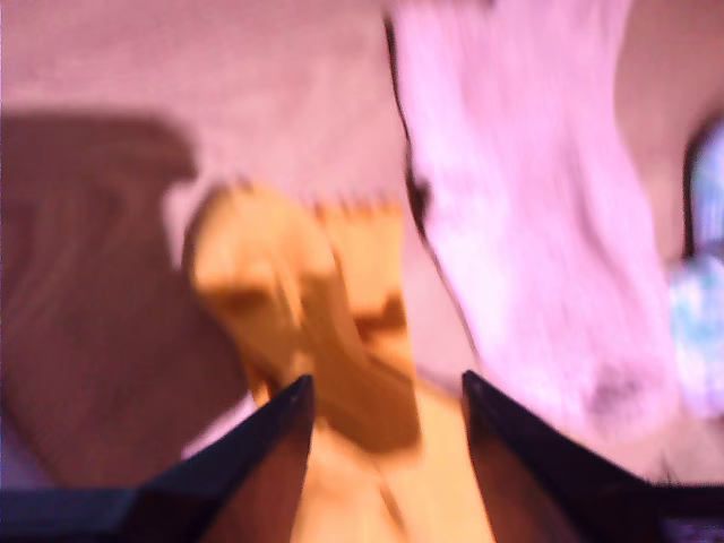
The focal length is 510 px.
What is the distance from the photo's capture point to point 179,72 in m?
0.217

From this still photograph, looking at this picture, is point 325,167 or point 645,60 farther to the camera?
point 645,60

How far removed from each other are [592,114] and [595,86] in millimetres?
19

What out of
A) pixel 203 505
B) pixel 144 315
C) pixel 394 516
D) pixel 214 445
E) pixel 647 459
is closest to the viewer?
pixel 203 505

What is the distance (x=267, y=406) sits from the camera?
0.112 m

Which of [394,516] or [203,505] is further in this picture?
[394,516]

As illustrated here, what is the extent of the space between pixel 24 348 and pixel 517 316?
20.6 centimetres

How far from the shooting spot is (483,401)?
112mm

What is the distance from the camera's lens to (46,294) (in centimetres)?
19.2

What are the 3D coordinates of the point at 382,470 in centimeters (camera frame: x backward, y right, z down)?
(-22.8, 0.6, 8.5)

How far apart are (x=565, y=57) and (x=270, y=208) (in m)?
0.165

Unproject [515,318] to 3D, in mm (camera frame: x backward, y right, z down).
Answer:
(-247, 70, 20)

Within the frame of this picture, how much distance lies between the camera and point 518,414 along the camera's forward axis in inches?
4.16

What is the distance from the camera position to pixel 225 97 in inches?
8.78

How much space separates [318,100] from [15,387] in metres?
0.169

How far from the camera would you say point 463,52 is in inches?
9.72

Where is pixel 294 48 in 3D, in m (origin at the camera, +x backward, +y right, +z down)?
(-0.237, -0.035, -0.106)

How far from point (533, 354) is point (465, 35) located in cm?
15.6

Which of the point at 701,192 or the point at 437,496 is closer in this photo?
the point at 437,496

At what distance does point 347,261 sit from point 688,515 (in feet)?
0.617

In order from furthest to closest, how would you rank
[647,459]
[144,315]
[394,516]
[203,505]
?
[647,459]
[394,516]
[144,315]
[203,505]

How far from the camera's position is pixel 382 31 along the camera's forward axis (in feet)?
0.834

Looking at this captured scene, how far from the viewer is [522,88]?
0.247m
